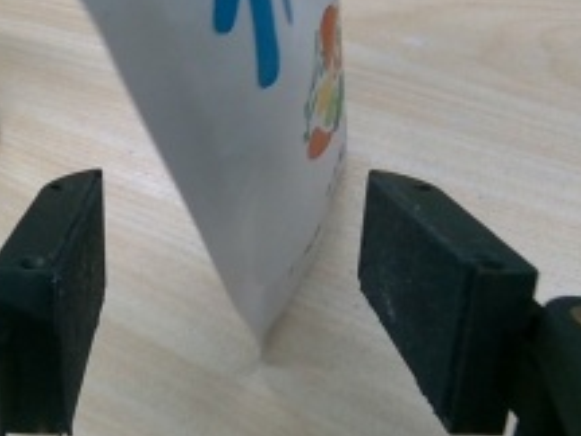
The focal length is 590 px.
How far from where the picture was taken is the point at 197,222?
3.51 inches

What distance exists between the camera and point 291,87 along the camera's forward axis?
0.324ft

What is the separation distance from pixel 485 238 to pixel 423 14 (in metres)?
0.160

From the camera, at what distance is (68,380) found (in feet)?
0.240

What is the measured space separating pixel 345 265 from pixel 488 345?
99 mm

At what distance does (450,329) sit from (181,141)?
42 millimetres

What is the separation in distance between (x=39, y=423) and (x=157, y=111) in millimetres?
43

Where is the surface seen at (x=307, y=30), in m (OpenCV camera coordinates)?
(0.003, -0.033, 0.103)

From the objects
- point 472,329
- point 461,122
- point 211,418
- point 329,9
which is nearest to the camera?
point 472,329

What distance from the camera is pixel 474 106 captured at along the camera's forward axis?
0.200 metres

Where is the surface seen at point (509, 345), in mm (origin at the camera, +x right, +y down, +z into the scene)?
(26, 15, 79)

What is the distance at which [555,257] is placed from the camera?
174 millimetres

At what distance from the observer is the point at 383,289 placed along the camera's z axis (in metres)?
0.099

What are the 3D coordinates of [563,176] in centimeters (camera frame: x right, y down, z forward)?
(7.8, -1.3, 18.6)

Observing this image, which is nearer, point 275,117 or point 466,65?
point 275,117

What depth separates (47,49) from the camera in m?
0.232

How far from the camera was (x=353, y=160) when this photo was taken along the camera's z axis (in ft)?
0.634

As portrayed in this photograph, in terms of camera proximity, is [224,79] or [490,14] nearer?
[224,79]

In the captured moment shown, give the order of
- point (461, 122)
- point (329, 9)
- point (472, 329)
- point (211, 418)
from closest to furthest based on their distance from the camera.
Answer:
point (472, 329) → point (329, 9) → point (211, 418) → point (461, 122)

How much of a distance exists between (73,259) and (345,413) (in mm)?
101

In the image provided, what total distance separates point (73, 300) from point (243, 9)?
45 mm

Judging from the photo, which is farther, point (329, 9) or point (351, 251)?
point (351, 251)

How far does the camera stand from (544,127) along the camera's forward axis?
19.4cm
